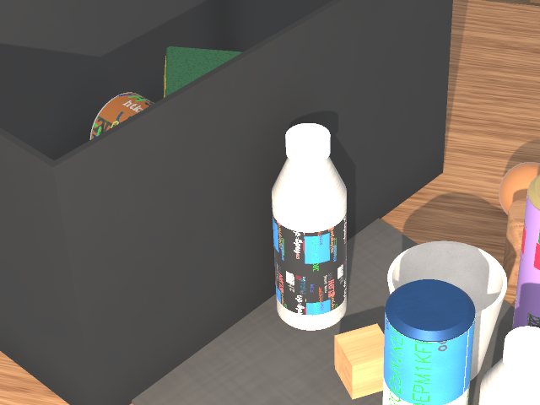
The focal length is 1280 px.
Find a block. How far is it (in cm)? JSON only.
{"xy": [360, 360], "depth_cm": 86.3}
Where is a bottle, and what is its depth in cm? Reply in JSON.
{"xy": [310, 232], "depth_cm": 87.6}
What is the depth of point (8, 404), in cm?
89.0
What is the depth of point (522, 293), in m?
0.88
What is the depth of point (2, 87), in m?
1.02
